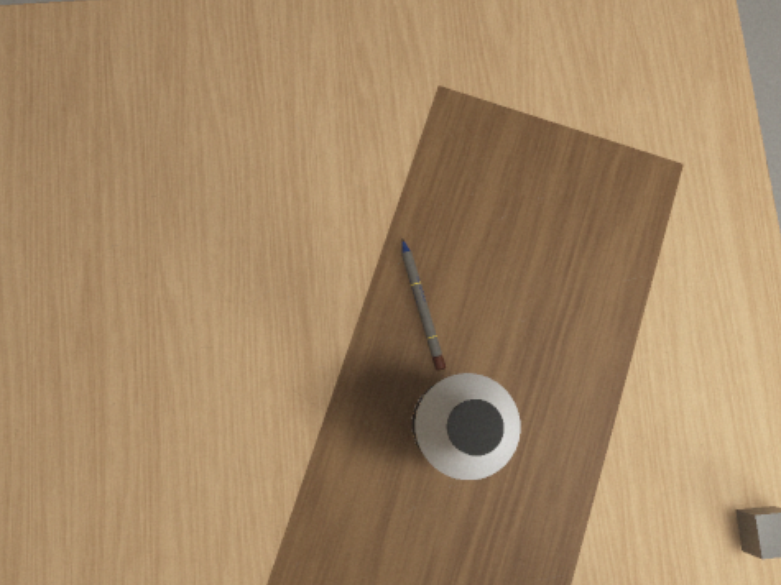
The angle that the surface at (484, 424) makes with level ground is 0°.
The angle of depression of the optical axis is 81°.
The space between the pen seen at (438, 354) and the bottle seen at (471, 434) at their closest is 8 mm.
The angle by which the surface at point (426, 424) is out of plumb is 34°.
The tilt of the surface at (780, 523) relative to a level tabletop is 0°.
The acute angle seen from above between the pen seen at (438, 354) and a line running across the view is 74°.
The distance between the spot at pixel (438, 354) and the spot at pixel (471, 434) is 140 mm.
